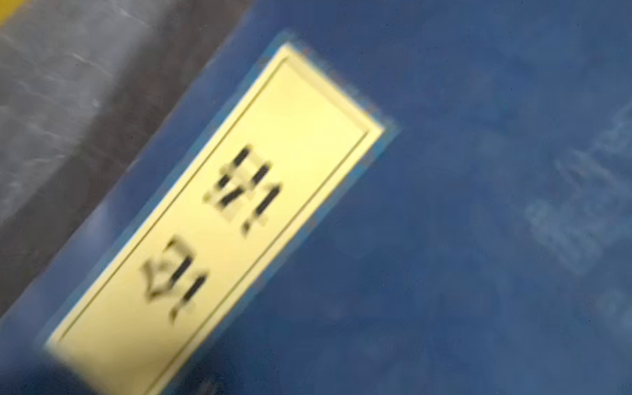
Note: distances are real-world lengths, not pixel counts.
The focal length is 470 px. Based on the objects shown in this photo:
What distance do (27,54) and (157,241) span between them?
93 mm

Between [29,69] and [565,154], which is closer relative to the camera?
[565,154]

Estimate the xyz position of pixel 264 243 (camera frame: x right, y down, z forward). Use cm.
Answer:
(-1.4, 1.1, 11.9)

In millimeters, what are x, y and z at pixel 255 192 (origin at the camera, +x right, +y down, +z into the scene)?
(-16, -1, 118)

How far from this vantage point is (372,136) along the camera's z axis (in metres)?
0.11

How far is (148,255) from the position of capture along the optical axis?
12.0 centimetres

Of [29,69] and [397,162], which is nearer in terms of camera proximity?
[397,162]

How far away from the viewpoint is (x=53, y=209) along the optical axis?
149mm

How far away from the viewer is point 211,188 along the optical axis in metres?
0.12

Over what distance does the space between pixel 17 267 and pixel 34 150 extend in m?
0.04

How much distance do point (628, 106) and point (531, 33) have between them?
2.3 cm

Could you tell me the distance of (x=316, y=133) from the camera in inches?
4.52

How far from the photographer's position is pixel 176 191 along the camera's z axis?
11.8cm

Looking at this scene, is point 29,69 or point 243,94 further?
point 29,69

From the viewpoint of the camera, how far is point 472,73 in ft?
0.37

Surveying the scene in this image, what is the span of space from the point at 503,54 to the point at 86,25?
0.14 metres

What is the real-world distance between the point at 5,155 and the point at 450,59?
143 mm

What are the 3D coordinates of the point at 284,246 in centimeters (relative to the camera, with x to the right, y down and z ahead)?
(-0.9, 1.1, 12.1)

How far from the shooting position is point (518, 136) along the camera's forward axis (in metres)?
0.11

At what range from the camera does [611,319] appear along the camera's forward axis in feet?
0.36
